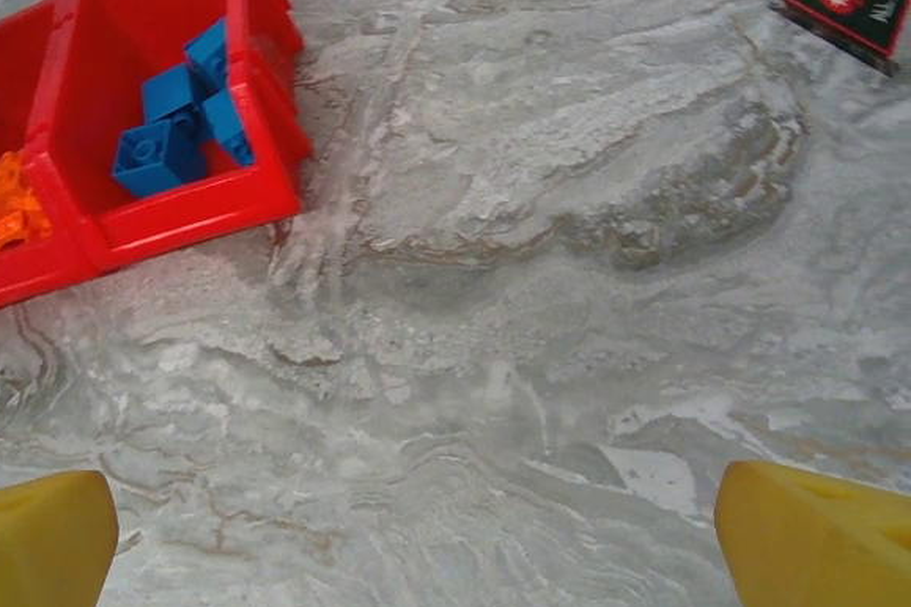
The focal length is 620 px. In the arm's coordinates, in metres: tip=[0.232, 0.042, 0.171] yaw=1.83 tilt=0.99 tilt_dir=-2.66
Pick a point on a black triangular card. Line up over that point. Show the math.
Black triangular card: pixel (853, 8)
Going straight down, the gripper lands at: (555, 561)
Gap right in the picture: about 0.165 m
Gap up in the picture: about 0.221 m
Picture right, in the arm's axes = (cos(yaw), sin(yaw)) = (cos(1.83), sin(1.83)) = (-0.256, 0.967)
Picture up, in the arm's axes = (-sin(yaw), cos(yaw)) = (-0.967, -0.256)
Move = gap right * picture right + gap up * picture up = 0.165 * (-0.256, 0.967) + 0.221 * (-0.967, -0.256) = (-0.256, 0.103) m
Target = tip + move = (0.232, 0.042) + (-0.256, 0.103) = (-0.024, 0.145) m
Distance to move = sqrt((-0.256)^2 + 0.103^2) = 0.276 m
Already lined up (within 0.02 m)? 0.276 >= 0.02, so no
